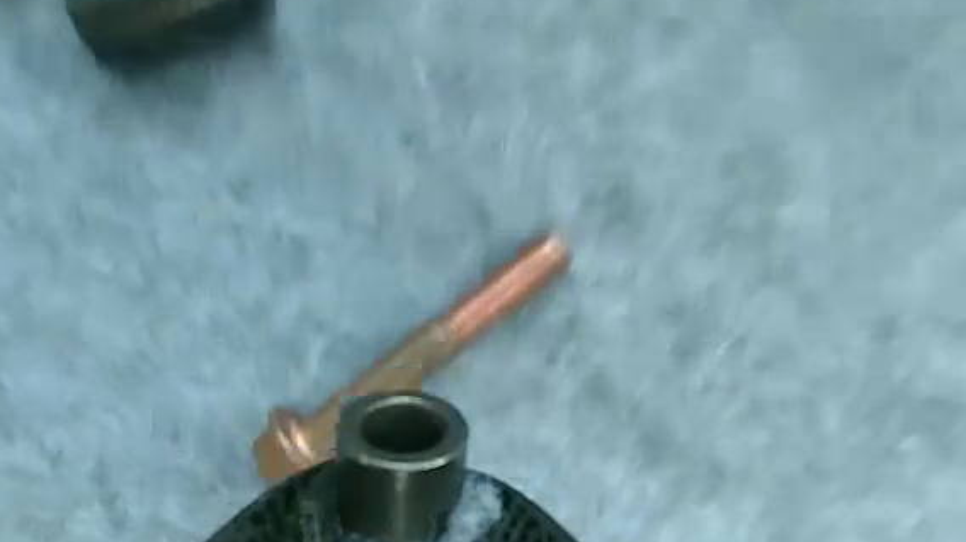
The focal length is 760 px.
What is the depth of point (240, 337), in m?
0.163
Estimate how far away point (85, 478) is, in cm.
17.3
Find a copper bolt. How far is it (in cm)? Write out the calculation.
Location: (448, 321)
Opposite edges: (257, 462), (569, 258)
Size in the image = √((569 − 257)² + (462 − 258)²) = 373 px
Real size ≈ 7.5 cm
Depth = focal length × real size / size in the image = 760 × 7.5 / 373 = 15.3 cm
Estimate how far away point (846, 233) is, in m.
0.147
